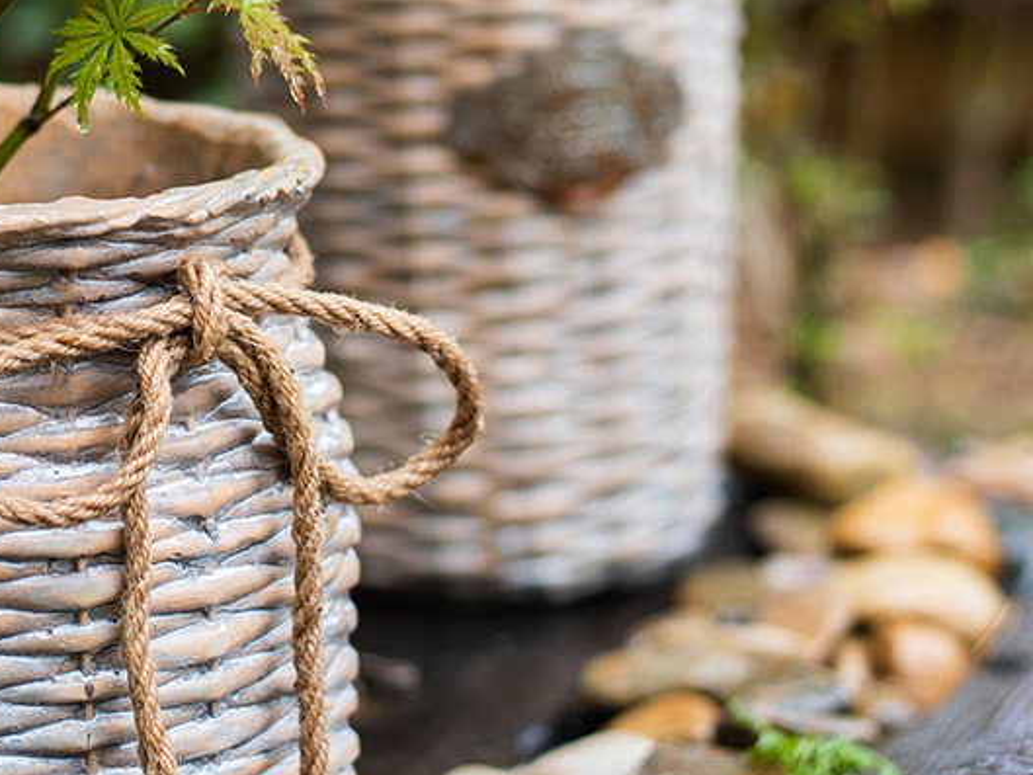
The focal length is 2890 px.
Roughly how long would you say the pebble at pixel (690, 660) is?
6.0 cm

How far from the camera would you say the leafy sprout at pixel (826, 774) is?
67.3 cm

